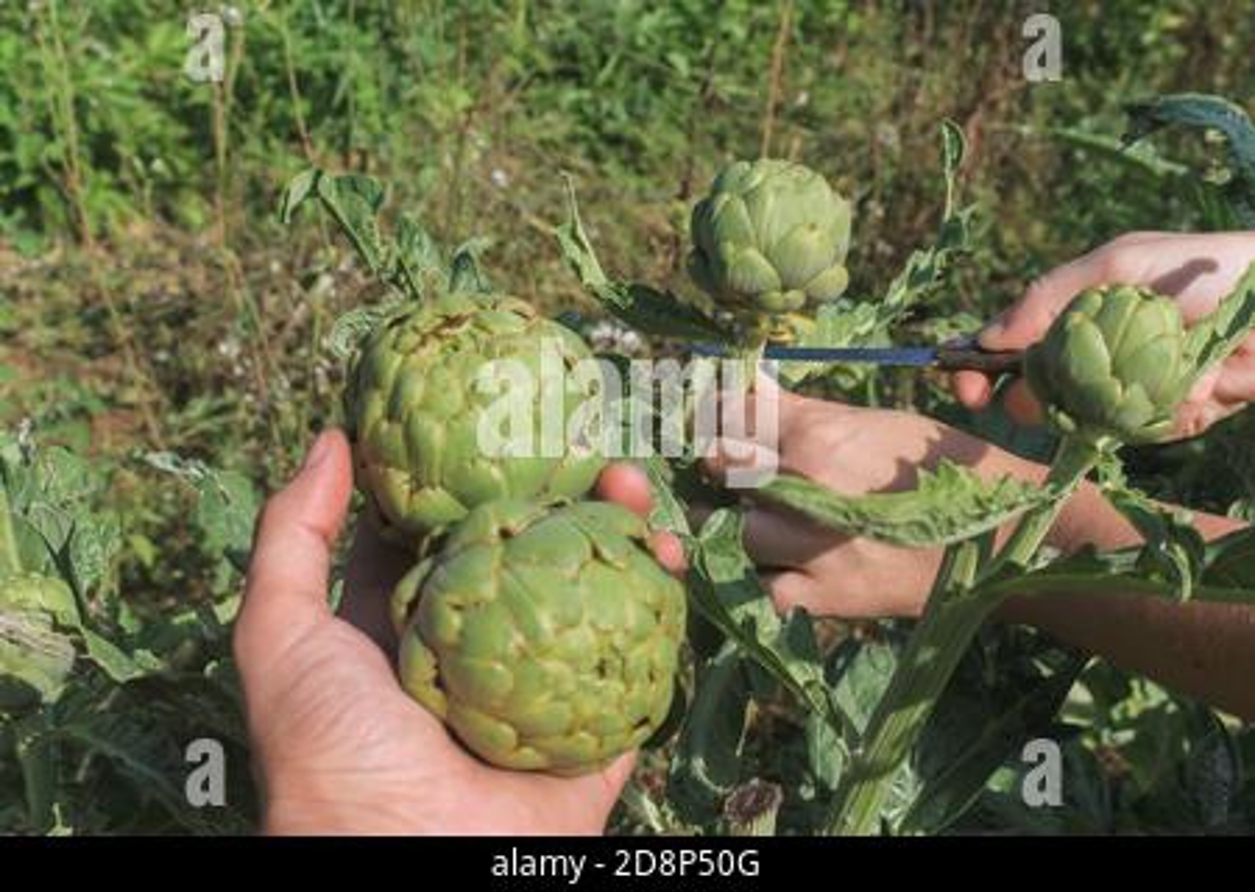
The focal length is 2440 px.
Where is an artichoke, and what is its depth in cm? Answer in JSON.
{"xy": [542, 634], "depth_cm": 79.7}
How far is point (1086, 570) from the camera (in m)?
0.843
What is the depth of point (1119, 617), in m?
0.994
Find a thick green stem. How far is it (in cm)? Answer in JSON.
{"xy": [941, 653], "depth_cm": 90.3}
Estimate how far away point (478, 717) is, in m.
0.813
